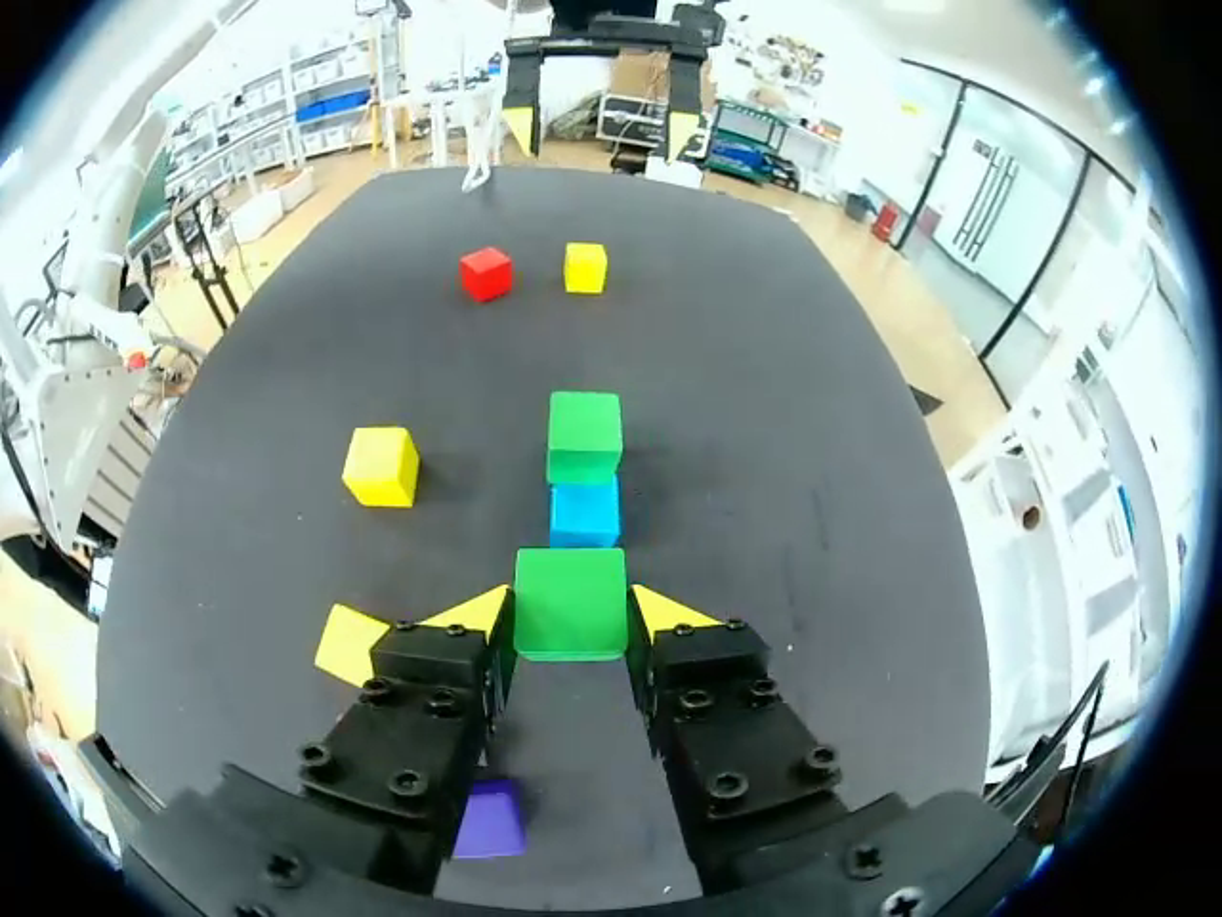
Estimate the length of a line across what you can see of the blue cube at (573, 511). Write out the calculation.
Physical size ≈ 3.0 cm
Edge pixels: (550, 511), (617, 511)
Size in the image = 617 - 550 = 67 px
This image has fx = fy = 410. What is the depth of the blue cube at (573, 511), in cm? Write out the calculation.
Distance from the camera = focal length * physical size / size in the image = 410 * 3.0 / 67 = 18.4 cm
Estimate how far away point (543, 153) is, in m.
2.70
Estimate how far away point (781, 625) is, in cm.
18.1
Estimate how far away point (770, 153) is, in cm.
298.5
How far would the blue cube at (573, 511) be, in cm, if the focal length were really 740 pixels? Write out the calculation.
Distance from the camera = focal length * physical size / size in the image = 740 * 3.0 / 67 = 33.1 cm
